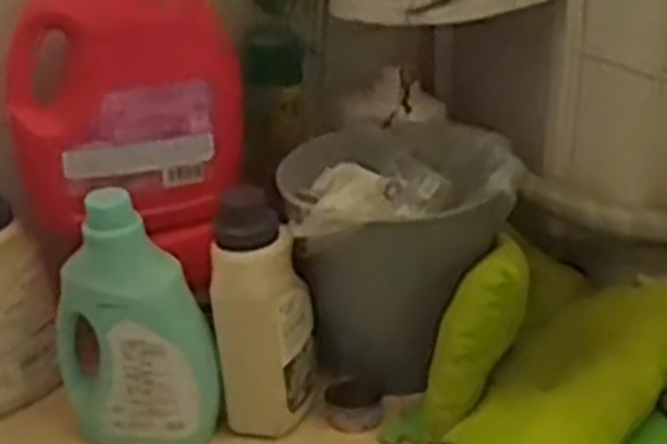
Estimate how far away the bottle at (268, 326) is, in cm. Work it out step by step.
Endpoints: (243, 183), (280, 437)
Real size ≈ 27.7 cm
Apparent size = √((280 − 243)² + (437 − 183)²) = 257 px
Focal length ≈ 1030 px
Depth = focal length × real size / apparent size = 1030 × 27.7 / 257 = 111.0 cm
